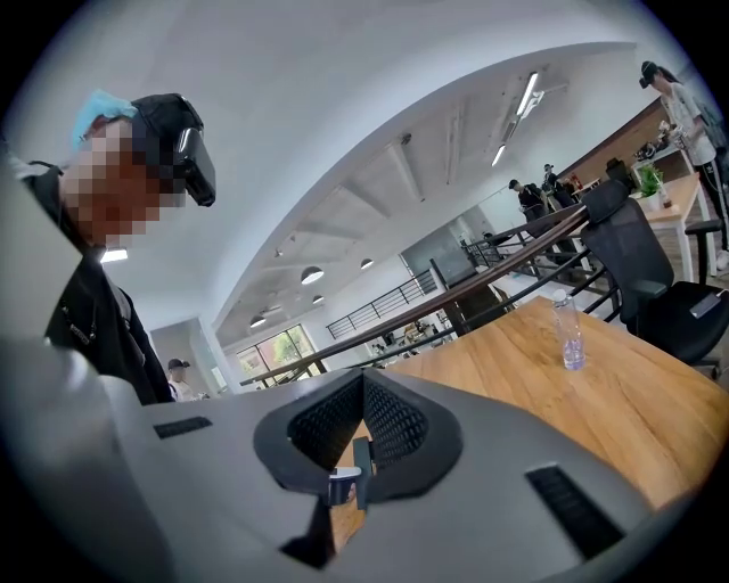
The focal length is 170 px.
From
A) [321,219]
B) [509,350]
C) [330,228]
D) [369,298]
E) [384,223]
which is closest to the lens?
[509,350]

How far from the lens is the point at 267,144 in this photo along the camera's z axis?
4.056 feet

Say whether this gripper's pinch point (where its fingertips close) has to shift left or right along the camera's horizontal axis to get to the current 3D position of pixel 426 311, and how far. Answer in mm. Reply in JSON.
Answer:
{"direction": "right", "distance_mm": 376}

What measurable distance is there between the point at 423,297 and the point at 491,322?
18.372 feet

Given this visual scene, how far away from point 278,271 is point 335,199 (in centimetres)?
250.5

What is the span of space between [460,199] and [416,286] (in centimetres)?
341.6

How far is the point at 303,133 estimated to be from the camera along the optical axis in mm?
1056

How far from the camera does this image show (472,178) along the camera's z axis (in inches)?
180.28

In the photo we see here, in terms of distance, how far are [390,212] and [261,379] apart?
5476 millimetres

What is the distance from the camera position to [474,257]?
5096 millimetres

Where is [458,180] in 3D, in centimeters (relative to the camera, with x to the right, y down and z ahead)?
(304.9, -348.0, 476.2)

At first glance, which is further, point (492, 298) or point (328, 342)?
point (328, 342)

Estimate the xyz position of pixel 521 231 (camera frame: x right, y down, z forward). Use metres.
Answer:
(1.888, -0.662, 1.627)

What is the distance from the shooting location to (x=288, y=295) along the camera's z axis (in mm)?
5809

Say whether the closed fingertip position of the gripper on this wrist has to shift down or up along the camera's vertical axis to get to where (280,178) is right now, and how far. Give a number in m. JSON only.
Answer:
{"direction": "up", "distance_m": 0.934}

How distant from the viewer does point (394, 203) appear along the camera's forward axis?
4935mm

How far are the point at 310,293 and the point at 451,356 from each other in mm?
6448

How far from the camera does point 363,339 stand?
1222 millimetres

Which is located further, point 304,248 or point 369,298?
point 369,298

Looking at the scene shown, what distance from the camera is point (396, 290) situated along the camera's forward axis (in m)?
6.50

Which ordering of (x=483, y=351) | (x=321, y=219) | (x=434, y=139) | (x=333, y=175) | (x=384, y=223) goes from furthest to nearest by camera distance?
(x=384, y=223), (x=321, y=219), (x=434, y=139), (x=333, y=175), (x=483, y=351)

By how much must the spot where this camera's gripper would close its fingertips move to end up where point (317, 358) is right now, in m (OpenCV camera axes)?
(-0.427, 0.592, 1.341)

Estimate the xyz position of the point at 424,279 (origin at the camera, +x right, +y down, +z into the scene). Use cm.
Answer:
(214.9, -24.2, 614.3)

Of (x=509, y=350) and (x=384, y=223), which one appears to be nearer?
(x=509, y=350)

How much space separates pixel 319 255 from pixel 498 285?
197.89 inches

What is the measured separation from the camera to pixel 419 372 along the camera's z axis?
2.478 ft

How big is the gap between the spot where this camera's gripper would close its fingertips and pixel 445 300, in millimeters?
968
